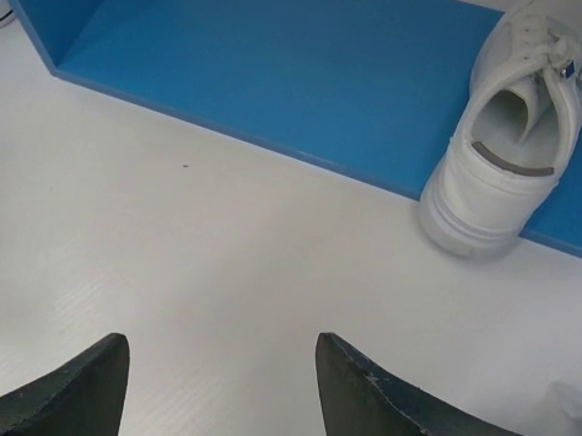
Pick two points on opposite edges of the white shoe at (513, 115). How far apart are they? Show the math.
True size ≈ 6.7 cm
Edges: (471, 97), (574, 142)
Size in pixels = √((574 − 471)² + (142 − 97)²) = 112 px
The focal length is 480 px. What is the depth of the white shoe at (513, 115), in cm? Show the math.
Distance from the camera = focal length × true size / size in pixels = 480 × 6.7 / 112 = 28.7 cm
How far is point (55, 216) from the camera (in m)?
0.393
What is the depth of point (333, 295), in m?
0.353
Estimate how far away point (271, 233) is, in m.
0.373
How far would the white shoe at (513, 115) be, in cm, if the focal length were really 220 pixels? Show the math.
Distance from the camera = focal length × true size / size in pixels = 220 × 6.7 / 112 = 13.2 cm
